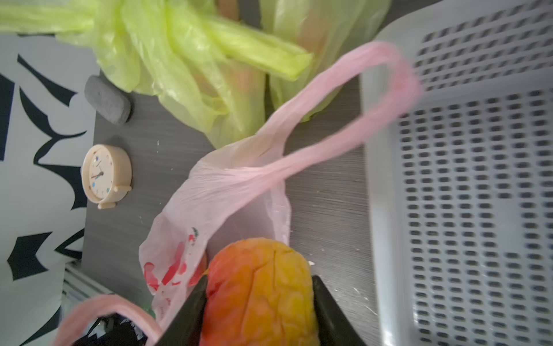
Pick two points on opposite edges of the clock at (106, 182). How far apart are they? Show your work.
Actual size ≈ 13.2 cm
Opposite edges: (104, 145), (108, 207)
Size in the image = √((108 - 104)² + (207 - 145)²) = 62 px
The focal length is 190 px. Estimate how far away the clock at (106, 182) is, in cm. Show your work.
Depth = focal length · actual size / size in the image = 190 · 13.2 / 62 = 40.5 cm
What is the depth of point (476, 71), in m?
0.182
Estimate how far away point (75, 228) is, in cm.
55.0
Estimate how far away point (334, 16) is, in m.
0.158
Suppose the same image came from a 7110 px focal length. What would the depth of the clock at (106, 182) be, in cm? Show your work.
Depth = focal length · actual size / size in the image = 7110 · 13.2 / 62 = 1513.7 cm
